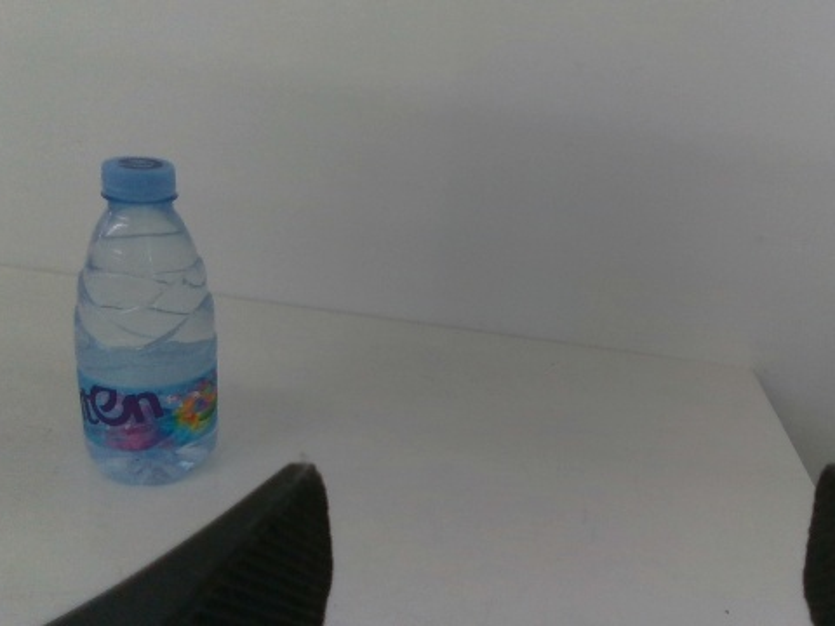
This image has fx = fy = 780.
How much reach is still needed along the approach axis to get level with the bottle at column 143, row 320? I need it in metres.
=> roughly 0.252 m
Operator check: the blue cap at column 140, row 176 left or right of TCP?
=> left
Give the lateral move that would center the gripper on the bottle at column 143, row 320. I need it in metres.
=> left 0.191 m
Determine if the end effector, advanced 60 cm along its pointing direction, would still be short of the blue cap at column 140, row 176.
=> no
